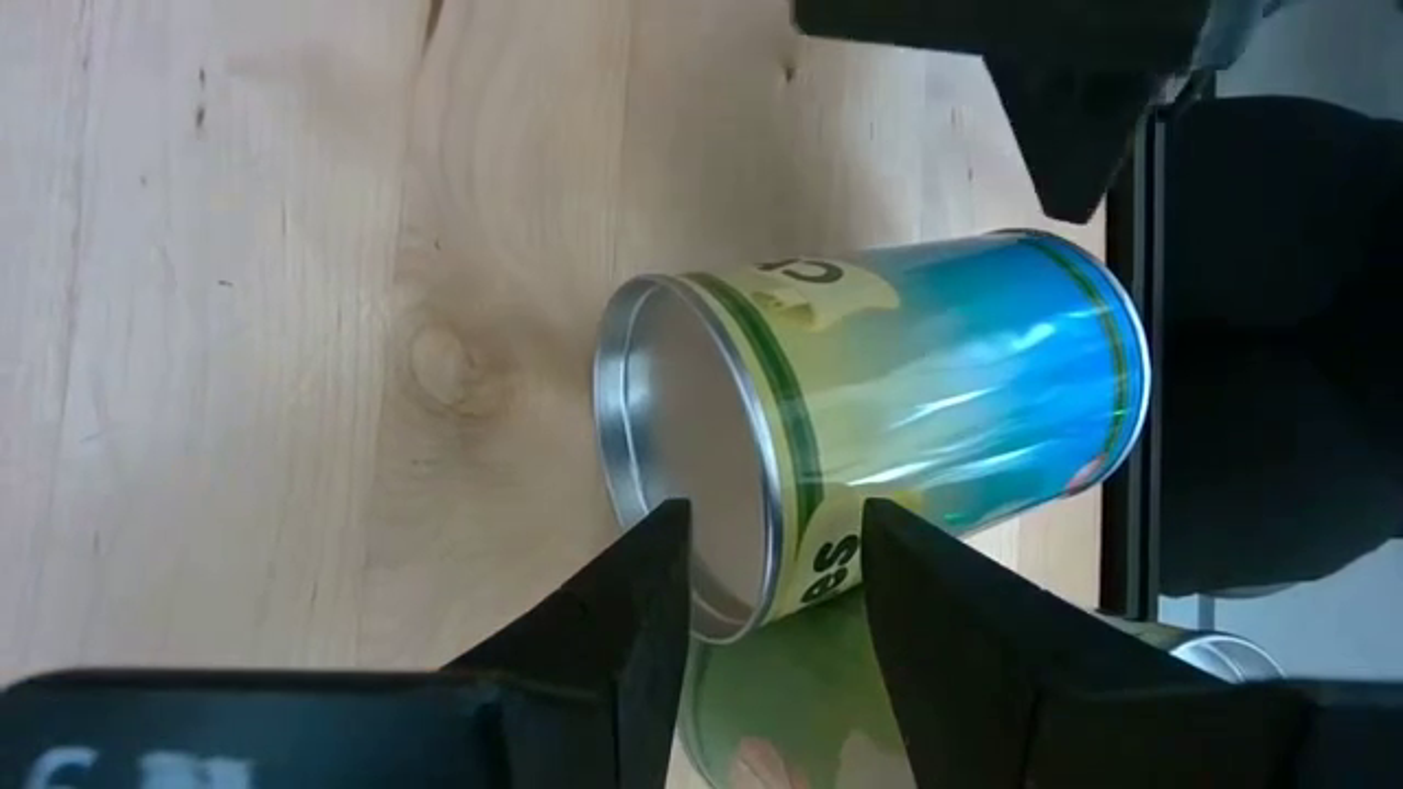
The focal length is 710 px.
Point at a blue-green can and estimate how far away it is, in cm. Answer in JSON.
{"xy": [877, 428], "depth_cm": 11.5}
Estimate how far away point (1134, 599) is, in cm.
24.8
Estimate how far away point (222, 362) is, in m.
0.121
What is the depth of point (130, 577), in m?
0.114
